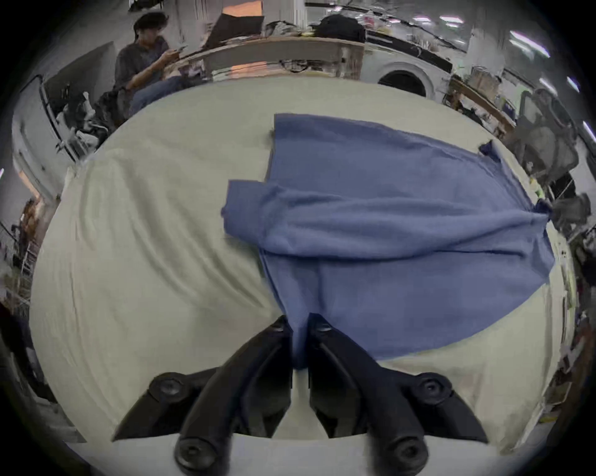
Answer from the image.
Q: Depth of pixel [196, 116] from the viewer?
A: Approximately 24.9 centimetres.
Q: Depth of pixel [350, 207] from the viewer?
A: Approximately 12.9 centimetres.
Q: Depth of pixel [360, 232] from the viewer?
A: Approximately 12.0 centimetres.
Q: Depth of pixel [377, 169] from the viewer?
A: Approximately 15.8 centimetres.
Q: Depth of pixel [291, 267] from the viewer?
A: Approximately 11.4 centimetres.
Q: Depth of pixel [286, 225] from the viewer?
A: Approximately 12.0 centimetres.
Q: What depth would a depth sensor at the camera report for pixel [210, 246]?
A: Approximately 12.2 centimetres.
